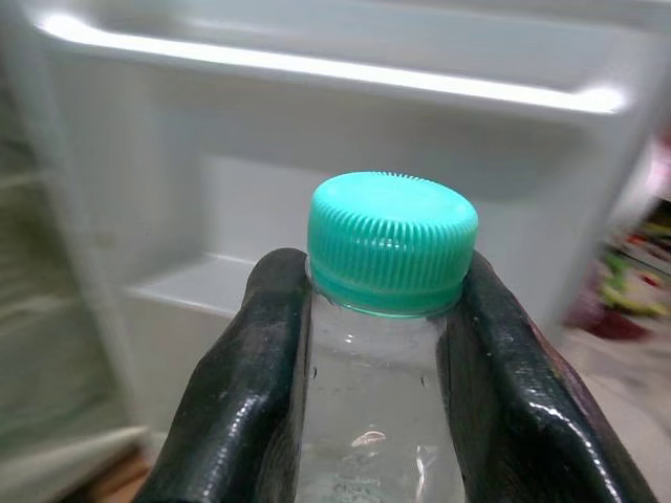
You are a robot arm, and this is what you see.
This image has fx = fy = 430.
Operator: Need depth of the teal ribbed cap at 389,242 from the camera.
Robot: Around 2.6 inches.
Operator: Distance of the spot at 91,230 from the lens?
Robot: Around 13.2 inches.
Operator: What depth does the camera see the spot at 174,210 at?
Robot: Around 14.7 inches.
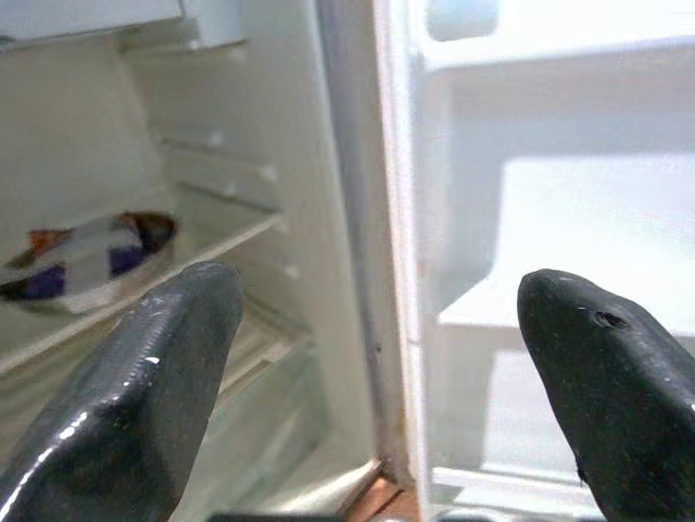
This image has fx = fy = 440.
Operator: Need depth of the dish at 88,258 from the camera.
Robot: Around 15.3 inches.
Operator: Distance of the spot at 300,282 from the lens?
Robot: Around 20.6 inches.
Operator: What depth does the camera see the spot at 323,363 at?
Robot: Around 23.5 inches.
